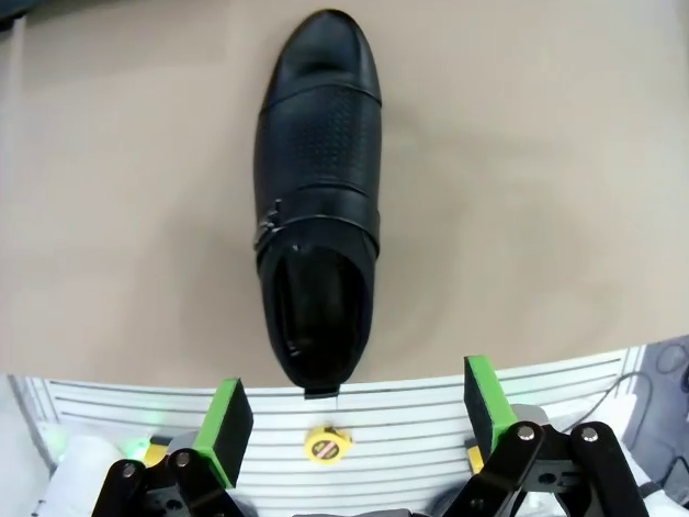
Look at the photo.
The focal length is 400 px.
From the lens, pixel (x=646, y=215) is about 33 cm away.
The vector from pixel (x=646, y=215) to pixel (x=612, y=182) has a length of 6 cm.
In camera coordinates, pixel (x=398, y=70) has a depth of 29 cm.
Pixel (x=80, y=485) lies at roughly 42 cm from the camera.
